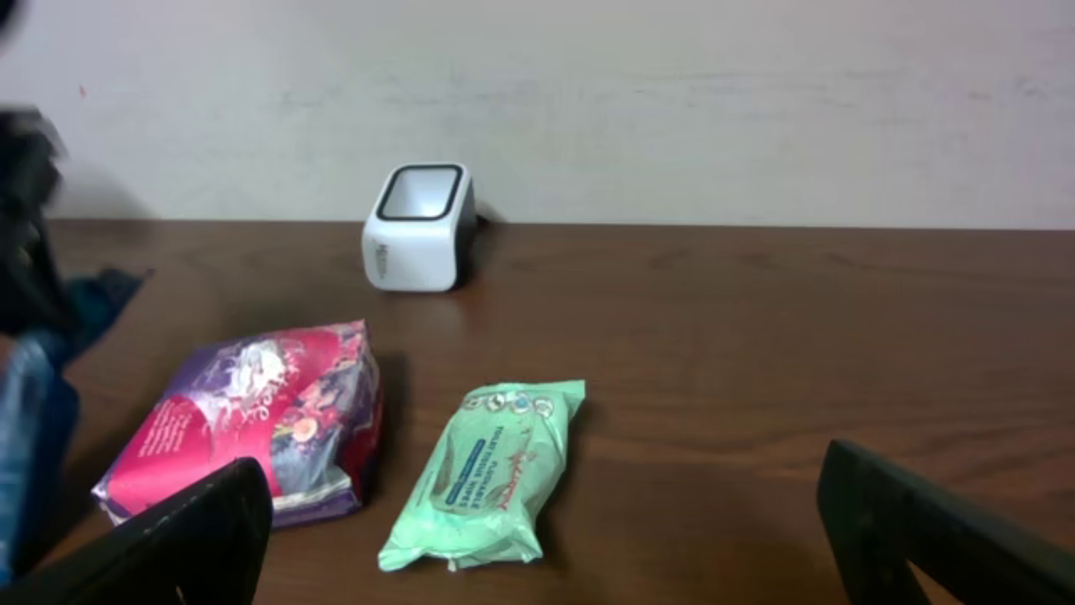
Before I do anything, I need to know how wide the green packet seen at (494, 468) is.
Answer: 6.5 cm
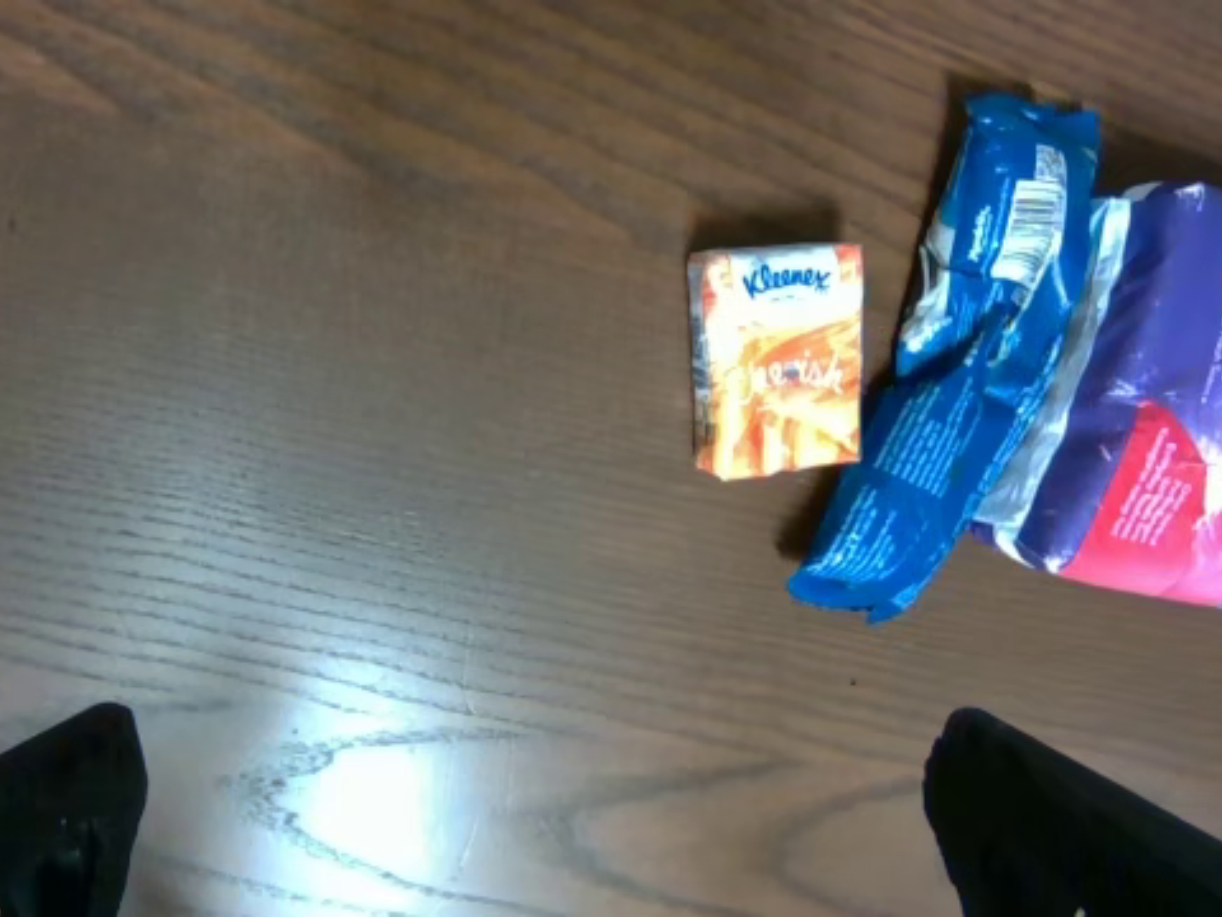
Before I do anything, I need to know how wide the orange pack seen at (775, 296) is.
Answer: 5.5 cm
